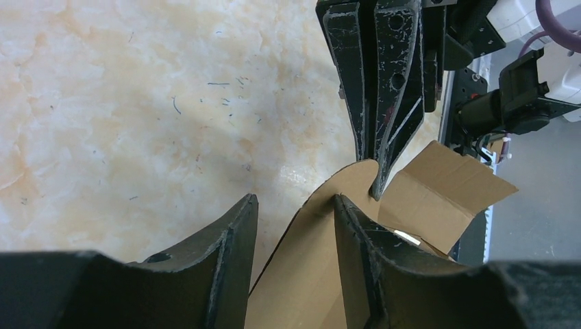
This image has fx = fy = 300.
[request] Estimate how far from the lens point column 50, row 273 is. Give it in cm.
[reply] About 3.2 centimetres
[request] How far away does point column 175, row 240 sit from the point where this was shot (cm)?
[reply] About 29.1 centimetres
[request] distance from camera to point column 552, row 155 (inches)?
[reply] About 22.5 inches
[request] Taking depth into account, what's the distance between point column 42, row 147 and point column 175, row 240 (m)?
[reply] About 0.144 metres
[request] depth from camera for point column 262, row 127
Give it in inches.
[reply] About 13.8 inches
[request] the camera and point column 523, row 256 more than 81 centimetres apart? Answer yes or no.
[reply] No
